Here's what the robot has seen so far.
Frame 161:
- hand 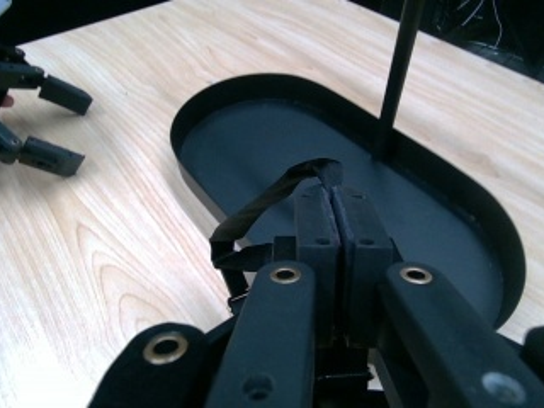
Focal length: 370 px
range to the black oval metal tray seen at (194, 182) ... 273 mm
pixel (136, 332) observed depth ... 229 mm
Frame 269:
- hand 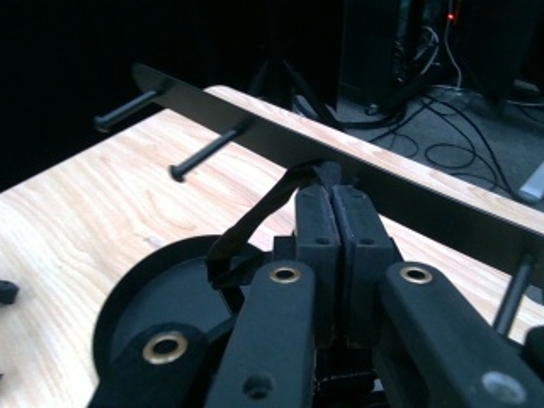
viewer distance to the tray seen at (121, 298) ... 326 mm
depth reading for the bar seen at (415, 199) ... 133 mm
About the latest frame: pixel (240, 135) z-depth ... 182 mm
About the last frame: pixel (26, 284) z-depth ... 375 mm
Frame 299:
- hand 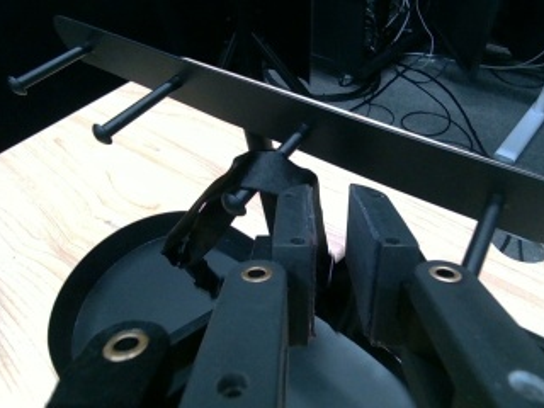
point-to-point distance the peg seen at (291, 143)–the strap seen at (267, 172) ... 26 mm
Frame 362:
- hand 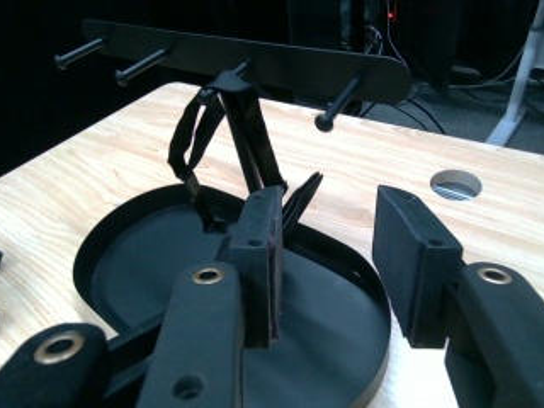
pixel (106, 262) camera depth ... 373 mm
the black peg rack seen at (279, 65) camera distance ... 200 mm
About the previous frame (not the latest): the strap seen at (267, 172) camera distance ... 104 mm
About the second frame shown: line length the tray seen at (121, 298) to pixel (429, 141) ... 1407 mm
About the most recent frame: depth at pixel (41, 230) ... 436 mm
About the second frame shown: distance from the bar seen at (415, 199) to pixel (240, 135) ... 90 mm
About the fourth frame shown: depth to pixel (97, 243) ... 374 mm
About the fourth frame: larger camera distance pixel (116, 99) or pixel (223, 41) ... pixel (116, 99)
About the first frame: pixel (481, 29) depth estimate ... 1569 mm
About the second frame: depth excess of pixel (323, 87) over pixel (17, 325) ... 1136 mm
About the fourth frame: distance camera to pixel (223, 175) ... 450 mm
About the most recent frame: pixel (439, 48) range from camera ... 1404 mm
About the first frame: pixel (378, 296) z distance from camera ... 76 mm
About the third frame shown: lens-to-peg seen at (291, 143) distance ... 126 mm
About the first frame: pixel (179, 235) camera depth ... 275 mm
